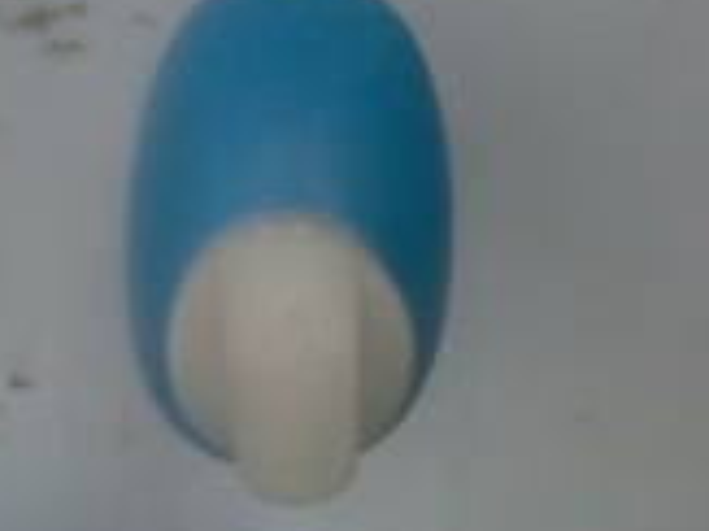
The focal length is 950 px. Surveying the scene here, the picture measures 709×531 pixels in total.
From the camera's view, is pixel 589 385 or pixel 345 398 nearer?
pixel 345 398

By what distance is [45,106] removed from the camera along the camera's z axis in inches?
11.57

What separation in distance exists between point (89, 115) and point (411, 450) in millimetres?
161

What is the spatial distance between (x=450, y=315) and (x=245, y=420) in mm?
213

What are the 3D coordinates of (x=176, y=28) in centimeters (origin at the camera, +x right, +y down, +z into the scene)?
(-5.6, -7.5, 29.0)

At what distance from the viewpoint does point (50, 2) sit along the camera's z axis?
0.933ft

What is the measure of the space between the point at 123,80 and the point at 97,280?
0.068 meters

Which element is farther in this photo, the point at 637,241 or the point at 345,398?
the point at 637,241

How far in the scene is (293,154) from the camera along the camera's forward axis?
13.7 centimetres

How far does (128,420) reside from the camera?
0.329 metres

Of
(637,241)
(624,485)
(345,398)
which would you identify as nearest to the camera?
(345,398)

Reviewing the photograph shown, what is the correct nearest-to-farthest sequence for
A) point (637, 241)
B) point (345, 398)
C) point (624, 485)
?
point (345, 398) < point (637, 241) < point (624, 485)

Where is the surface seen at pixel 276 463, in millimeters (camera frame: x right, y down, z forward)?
(-10, 25, 119)

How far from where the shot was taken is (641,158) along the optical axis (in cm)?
31.7

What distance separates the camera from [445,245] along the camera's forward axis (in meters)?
0.308

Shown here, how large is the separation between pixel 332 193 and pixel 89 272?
0.199 m

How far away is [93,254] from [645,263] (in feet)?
0.605

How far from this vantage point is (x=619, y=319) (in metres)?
0.333

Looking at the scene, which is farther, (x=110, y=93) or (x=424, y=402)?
(x=424, y=402)

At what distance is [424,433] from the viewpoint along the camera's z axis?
0.340 meters

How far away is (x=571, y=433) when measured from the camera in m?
0.345

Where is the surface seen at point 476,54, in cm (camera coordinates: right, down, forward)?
(3.8, -6.7, 30.1)

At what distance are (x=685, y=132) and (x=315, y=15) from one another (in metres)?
0.126
